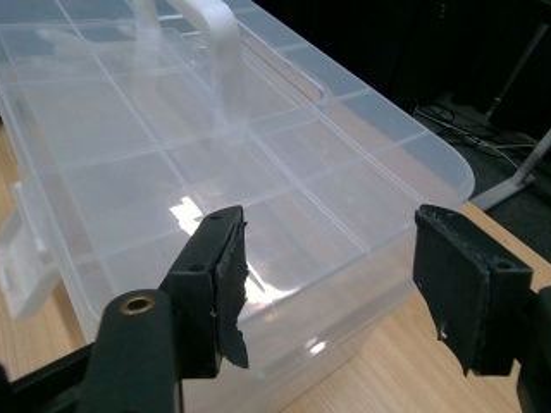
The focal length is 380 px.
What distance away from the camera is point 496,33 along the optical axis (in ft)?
5.690

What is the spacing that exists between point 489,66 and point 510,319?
85.85 inches

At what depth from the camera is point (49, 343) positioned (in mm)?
272

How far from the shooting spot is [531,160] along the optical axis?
1.437 metres

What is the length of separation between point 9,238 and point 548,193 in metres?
1.880

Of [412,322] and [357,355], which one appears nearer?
[357,355]

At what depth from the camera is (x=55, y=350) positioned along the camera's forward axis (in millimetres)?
270

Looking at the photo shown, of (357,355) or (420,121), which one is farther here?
(420,121)

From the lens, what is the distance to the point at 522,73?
169.7cm

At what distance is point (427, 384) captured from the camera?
284 mm

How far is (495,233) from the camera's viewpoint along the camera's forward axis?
40.9 centimetres

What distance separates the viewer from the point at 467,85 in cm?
196.3

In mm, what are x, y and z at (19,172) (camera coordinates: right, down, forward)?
(-249, -33, 379)

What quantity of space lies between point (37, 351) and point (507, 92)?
2.128 meters

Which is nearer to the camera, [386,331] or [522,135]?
[386,331]

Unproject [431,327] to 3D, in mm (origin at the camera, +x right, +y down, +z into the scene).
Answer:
(136, 106, 317)

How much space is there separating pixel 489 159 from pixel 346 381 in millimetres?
1724

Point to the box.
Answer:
(148,147)
